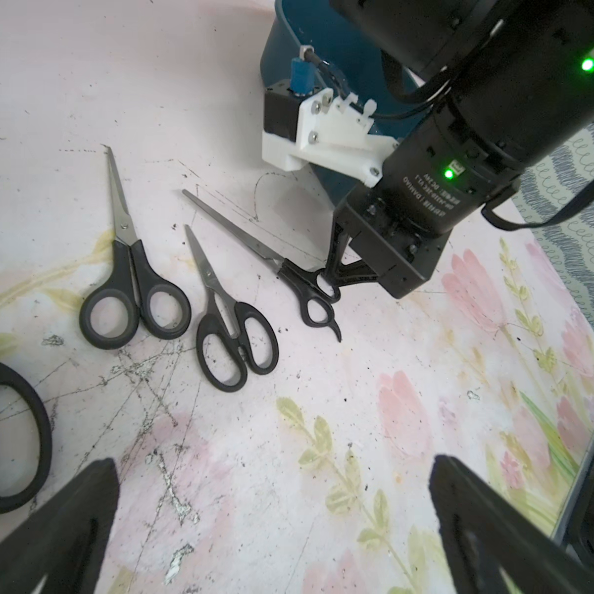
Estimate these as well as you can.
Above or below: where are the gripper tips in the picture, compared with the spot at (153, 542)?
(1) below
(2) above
(2) above
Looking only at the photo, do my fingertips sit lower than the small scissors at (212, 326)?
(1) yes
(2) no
(1) yes
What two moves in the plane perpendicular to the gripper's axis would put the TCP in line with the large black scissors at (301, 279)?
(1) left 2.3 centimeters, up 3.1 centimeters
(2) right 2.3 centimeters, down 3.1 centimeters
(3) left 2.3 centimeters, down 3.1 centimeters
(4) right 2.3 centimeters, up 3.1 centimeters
(2) right 2.3 centimeters, down 3.1 centimeters
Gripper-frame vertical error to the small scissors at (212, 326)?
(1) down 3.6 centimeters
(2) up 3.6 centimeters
(1) down 3.6 centimeters
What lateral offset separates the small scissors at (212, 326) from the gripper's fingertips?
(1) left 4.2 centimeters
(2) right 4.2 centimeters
(1) left 4.2 centimeters
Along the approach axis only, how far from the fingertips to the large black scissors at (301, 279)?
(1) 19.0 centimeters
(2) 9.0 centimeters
(1) 19.0 centimeters
